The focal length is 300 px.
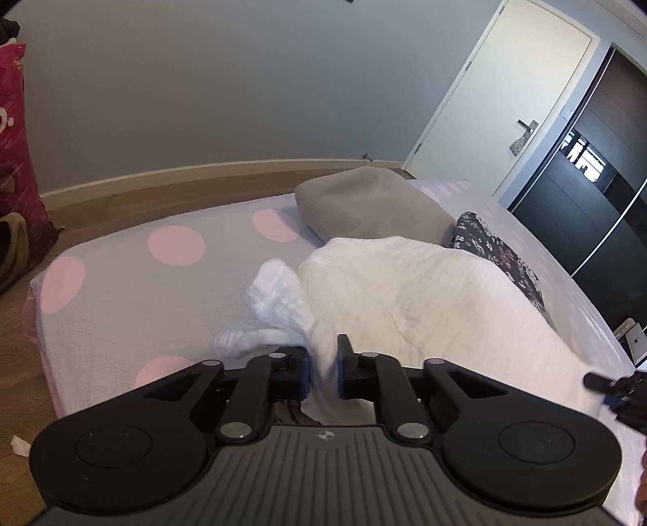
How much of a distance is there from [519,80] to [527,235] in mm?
1517

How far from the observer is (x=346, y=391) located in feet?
0.324

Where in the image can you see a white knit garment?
[409,291]

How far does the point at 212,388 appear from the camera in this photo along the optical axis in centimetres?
8.1

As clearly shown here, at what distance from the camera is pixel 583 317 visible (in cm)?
86.2

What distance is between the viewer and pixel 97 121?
76.6 centimetres

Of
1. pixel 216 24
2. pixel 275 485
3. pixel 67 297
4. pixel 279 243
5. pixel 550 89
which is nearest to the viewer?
pixel 275 485

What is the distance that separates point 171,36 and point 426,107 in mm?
1915

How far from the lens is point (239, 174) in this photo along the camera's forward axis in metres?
1.482

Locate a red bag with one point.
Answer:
(16, 162)

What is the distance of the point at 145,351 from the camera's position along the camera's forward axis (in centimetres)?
22.9

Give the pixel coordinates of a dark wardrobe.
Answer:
(586, 211)

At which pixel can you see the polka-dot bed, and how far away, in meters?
[121,283], 0.261 meters

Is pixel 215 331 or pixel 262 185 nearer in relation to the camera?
pixel 215 331

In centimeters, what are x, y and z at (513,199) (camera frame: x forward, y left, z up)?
(203.1, -148.9, 59.5)

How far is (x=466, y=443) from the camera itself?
53 millimetres

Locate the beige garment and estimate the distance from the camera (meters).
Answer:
(364,202), 0.448 meters

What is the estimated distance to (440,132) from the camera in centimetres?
221.1

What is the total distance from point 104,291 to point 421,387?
0.970 feet

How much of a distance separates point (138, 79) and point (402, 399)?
1206 mm

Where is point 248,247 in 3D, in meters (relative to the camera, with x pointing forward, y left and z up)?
(0.374, 0.095, 0.033)

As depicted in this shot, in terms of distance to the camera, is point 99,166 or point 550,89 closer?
point 99,166

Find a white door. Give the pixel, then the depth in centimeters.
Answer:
(506, 113), 182.3 centimeters
